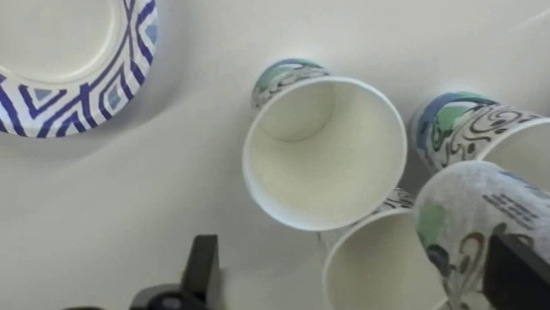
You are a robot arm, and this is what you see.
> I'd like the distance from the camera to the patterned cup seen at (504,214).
8.2 in
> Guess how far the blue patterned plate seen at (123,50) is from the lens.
12.7 in
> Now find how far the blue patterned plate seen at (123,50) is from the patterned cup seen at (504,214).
9.5 in
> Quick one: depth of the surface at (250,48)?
13.7 in
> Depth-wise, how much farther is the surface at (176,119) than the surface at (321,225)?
3.3 in
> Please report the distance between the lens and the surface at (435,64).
14.5 in
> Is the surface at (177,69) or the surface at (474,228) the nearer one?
the surface at (474,228)
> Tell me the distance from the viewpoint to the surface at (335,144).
13.5 in
